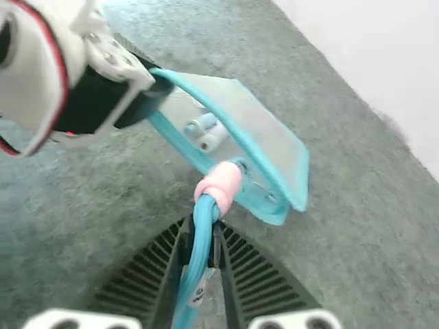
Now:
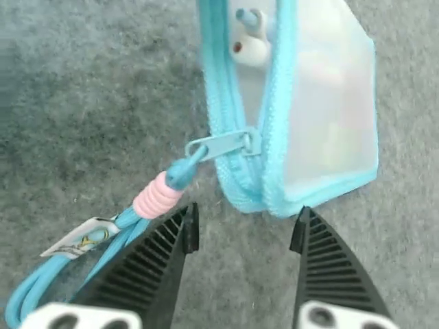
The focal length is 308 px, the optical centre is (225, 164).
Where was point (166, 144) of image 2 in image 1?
hidden
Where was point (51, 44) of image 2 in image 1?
[55, 214]
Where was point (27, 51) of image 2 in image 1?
[40, 225]
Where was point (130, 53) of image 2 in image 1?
[114, 202]
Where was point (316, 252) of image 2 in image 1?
on the gripper
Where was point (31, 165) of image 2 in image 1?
hidden
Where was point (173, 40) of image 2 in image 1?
[143, 183]
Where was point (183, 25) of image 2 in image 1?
[148, 170]
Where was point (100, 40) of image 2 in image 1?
[90, 201]
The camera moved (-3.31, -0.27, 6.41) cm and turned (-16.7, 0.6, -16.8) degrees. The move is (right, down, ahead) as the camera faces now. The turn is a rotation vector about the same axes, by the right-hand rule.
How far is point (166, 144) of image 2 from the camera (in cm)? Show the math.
In image 1: hidden, so can't triangulate
Depth by eye ~ 20.2 cm
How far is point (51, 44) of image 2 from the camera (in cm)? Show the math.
In image 1: (55, 214)
Lens distortion: small
Without the rotation = (55, 214) rotated by (16.7, -0.6, 16.8) degrees = (53, 72)
Shift in y = 72 - 44 = 28 px
Pixels from centre = 72 - 164 = -92 px
Depth = (focal length * move down - pixels from centre * move ahead) / shift = (308 * (-0.27) - (-92) * 6.41) / 28 = (-83.16 - (-589.72)) / 28 = 506.56 / 28 = 18.1 cm
